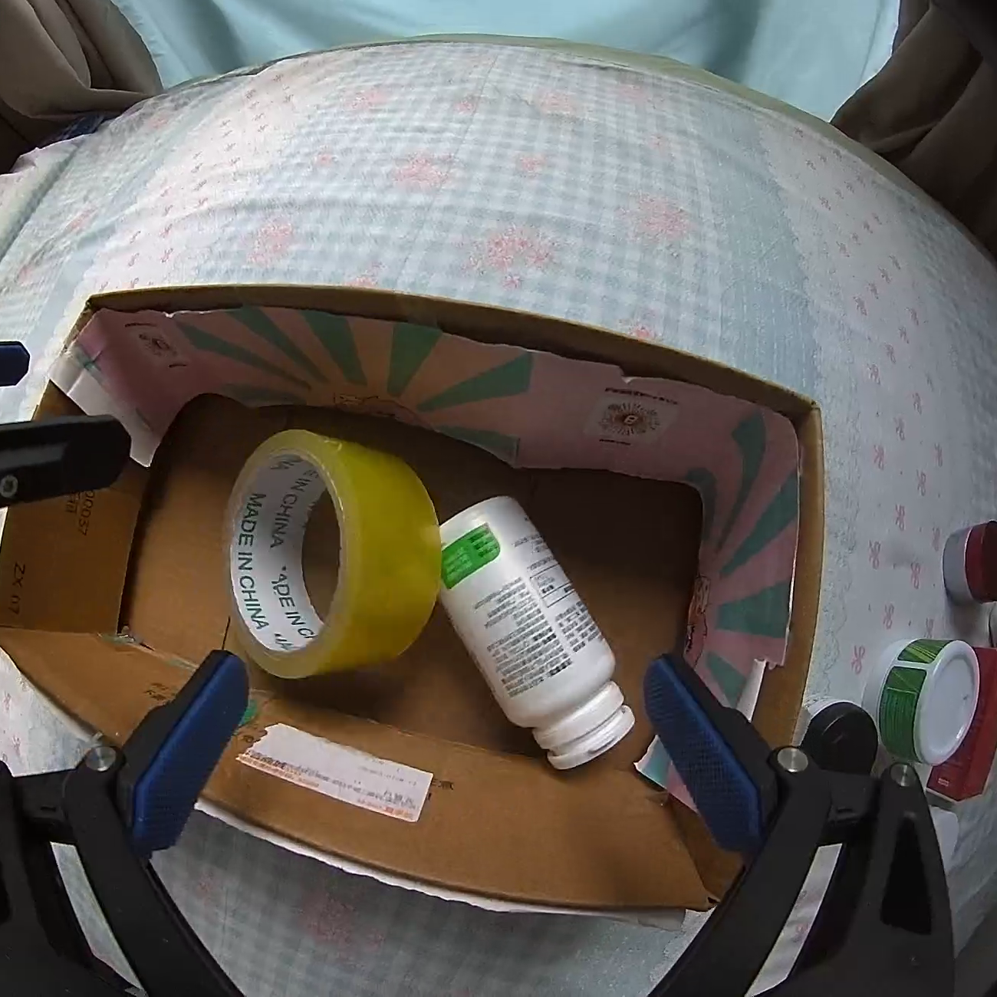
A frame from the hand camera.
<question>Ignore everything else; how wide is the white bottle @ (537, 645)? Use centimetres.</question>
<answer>4.6cm.</answer>
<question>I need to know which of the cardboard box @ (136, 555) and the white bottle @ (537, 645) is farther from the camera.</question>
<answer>The cardboard box.</answer>
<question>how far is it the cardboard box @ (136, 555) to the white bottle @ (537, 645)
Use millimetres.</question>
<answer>231mm.</answer>
